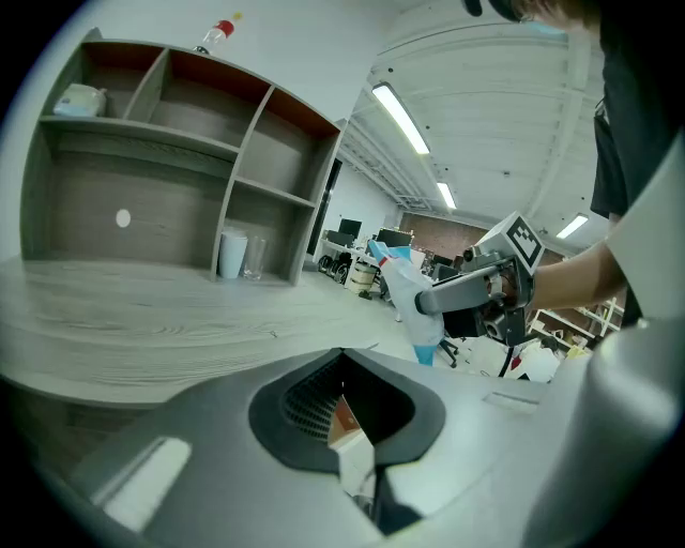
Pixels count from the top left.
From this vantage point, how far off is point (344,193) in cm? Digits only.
388
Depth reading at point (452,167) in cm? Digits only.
247
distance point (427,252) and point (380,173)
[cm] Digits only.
272
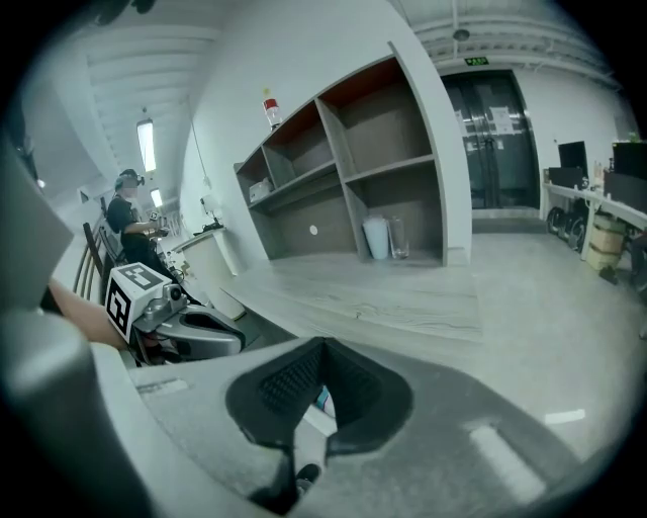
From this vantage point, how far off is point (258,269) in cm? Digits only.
82
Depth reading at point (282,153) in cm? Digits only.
59
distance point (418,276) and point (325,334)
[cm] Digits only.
27
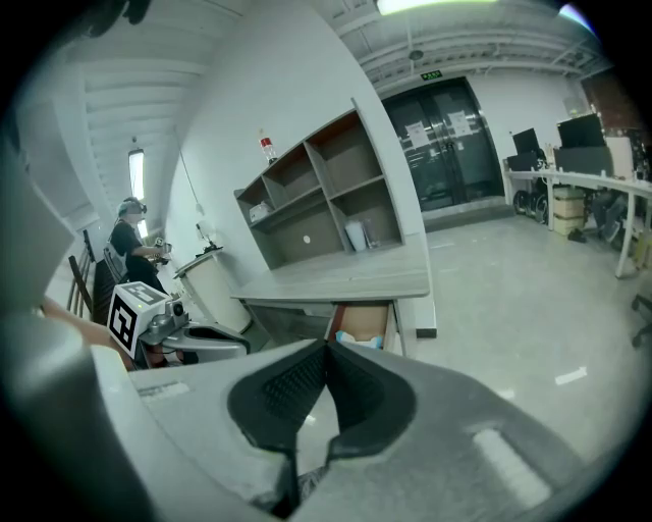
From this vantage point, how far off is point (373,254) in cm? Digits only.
61
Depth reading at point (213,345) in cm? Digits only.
14
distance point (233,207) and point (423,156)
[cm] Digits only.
330
